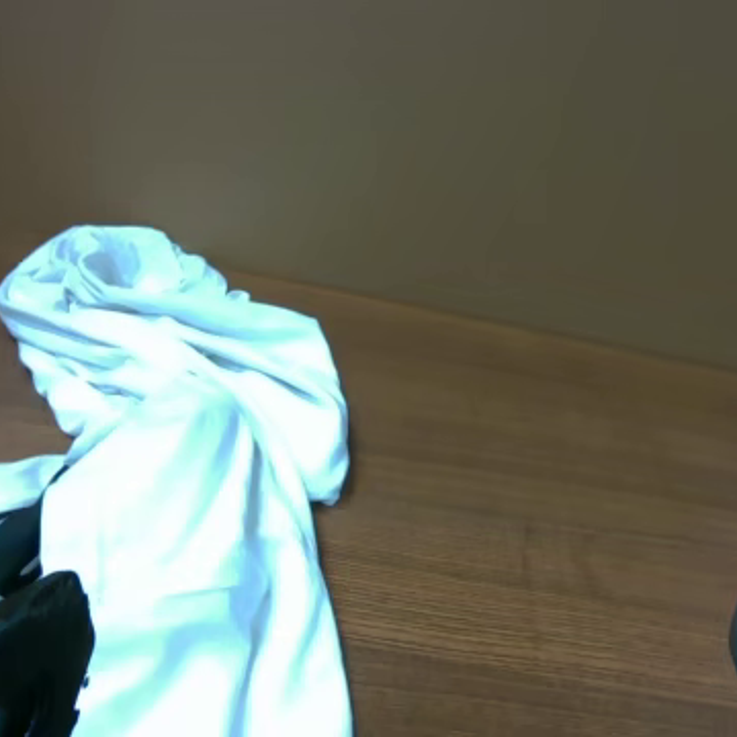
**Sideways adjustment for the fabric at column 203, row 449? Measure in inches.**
left 3.9

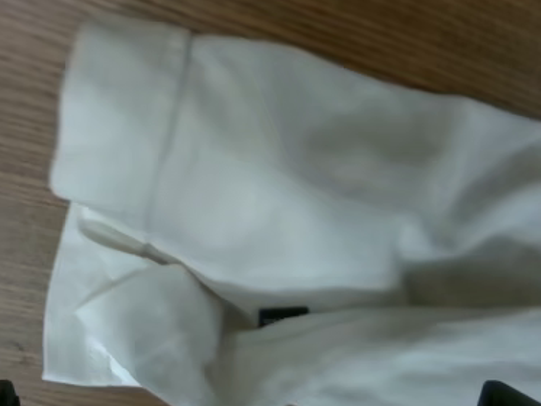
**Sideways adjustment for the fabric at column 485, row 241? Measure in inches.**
right 3.3

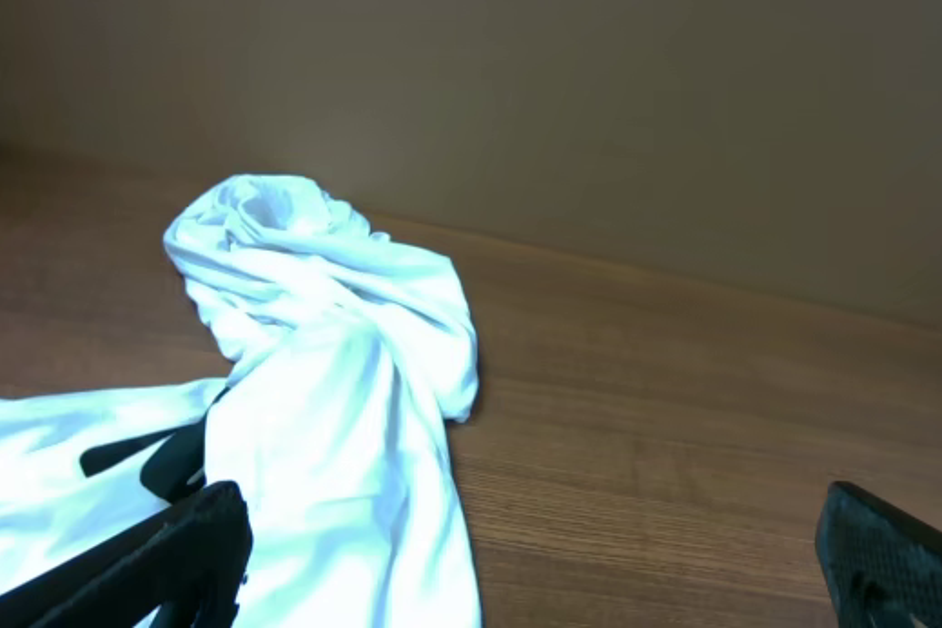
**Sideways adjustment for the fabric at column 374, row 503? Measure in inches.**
left 2.8

